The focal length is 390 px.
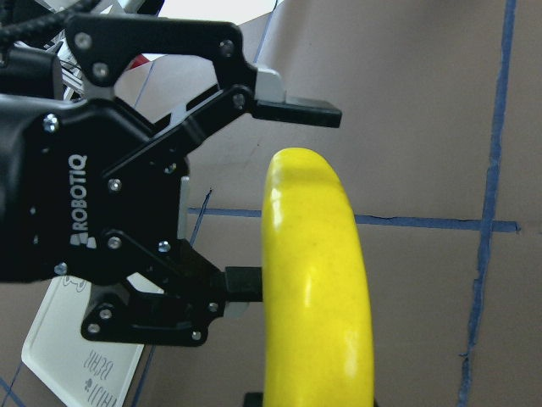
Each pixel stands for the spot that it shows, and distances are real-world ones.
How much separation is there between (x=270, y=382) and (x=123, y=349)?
21.43 inches

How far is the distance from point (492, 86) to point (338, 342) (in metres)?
0.374

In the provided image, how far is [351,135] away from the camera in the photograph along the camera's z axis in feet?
1.579

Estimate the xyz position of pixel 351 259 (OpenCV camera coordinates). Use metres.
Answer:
(0.028, 0.020, 0.136)

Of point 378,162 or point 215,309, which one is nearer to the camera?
point 215,309

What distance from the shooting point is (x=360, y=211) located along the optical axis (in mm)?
430

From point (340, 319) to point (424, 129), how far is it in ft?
1.146

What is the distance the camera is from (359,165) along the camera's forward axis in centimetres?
45.5

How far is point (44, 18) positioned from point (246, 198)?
15.88 inches

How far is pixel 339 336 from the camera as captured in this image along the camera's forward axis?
0.120 metres

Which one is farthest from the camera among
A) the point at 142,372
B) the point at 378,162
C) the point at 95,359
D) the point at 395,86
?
the point at 95,359

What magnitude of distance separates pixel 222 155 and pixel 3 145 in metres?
0.495

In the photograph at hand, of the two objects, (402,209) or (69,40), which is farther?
(402,209)

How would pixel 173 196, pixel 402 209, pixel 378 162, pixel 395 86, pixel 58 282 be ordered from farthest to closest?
pixel 58 282, pixel 395 86, pixel 378 162, pixel 402 209, pixel 173 196

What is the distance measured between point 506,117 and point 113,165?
36.0cm

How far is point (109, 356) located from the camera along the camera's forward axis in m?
0.606

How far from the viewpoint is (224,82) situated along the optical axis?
0.164 m

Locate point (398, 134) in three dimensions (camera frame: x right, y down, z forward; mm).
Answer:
(142, -76, 439)

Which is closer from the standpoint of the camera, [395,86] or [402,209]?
[402,209]

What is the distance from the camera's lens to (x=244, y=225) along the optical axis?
53.6cm

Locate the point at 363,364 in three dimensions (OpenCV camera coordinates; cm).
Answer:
(2.8, 4.9, 11.9)

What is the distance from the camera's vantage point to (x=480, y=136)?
1.239ft

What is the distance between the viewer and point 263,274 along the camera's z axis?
0.480 feet
